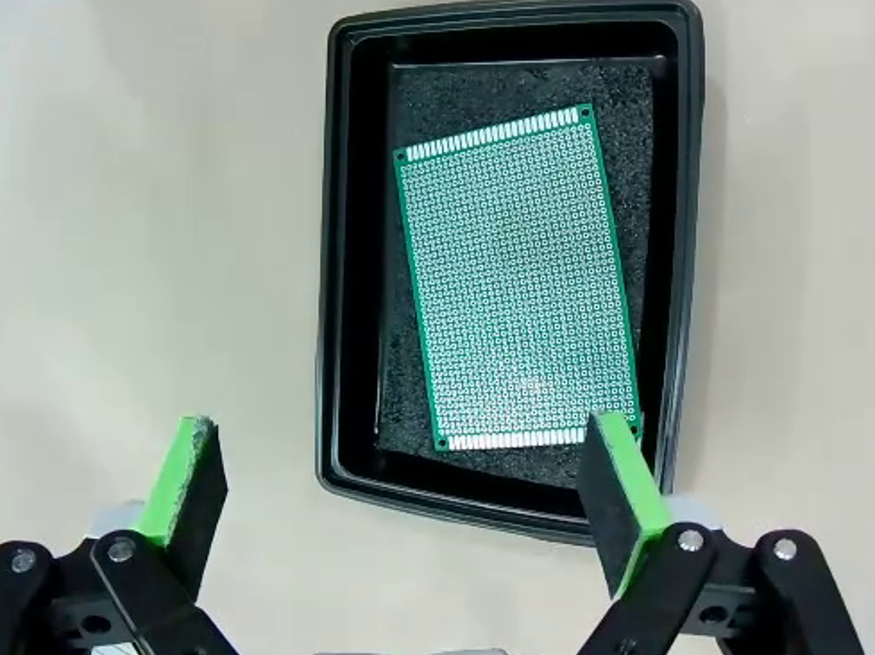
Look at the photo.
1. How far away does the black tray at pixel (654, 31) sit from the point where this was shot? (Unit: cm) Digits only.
19.6
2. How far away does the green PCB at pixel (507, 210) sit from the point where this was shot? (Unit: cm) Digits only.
23.0
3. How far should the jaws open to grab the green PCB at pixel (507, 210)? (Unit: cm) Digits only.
7.8
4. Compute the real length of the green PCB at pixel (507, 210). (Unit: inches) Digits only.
4.7
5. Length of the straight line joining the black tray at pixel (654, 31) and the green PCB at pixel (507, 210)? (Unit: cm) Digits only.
8.3
